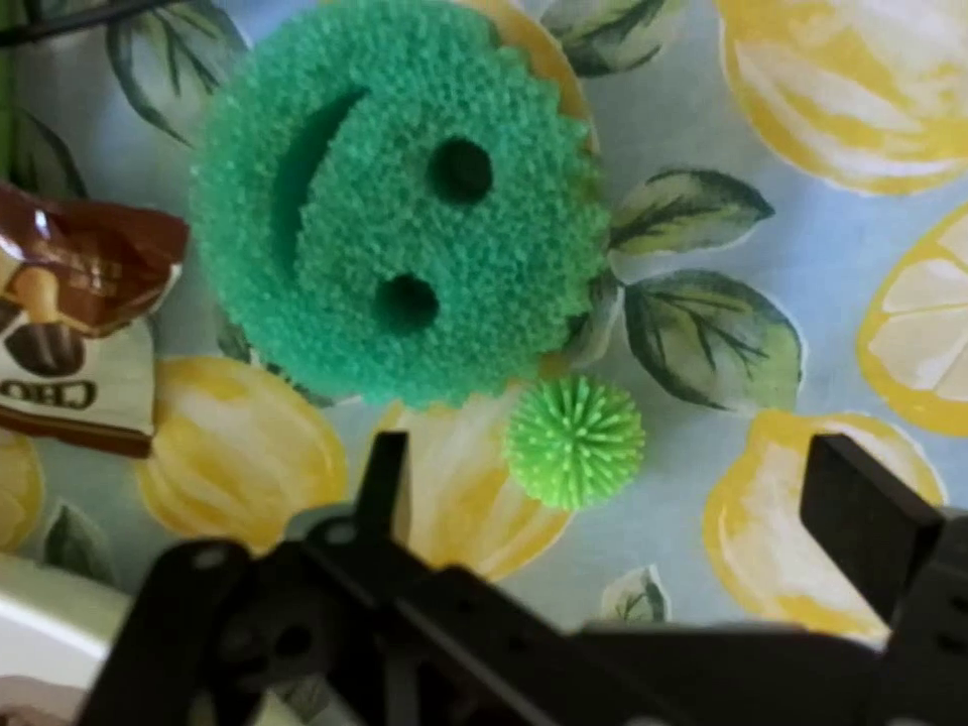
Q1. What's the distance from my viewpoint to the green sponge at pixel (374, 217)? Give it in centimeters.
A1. 17.1 cm.

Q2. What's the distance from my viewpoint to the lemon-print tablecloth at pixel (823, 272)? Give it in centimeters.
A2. 20.0 cm.

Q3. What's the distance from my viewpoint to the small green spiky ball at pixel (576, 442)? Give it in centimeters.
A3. 19.6 cm.

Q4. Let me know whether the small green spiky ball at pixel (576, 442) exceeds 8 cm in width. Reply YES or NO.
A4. NO.

